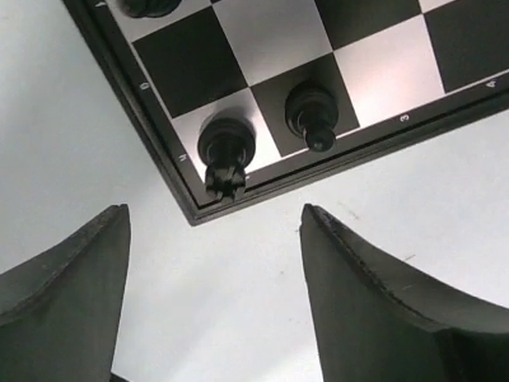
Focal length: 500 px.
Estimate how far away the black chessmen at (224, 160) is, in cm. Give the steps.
True size ≈ 2.0 cm
Edge pixels: (201, 160), (251, 160)
Size in the image = 251 - 201 = 50 px
Depth = focal length · true size / size in the image = 500 · 2.0 / 50 = 20.0 cm
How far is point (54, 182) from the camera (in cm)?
24.7
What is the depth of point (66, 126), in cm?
23.3
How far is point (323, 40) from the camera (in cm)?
19.1
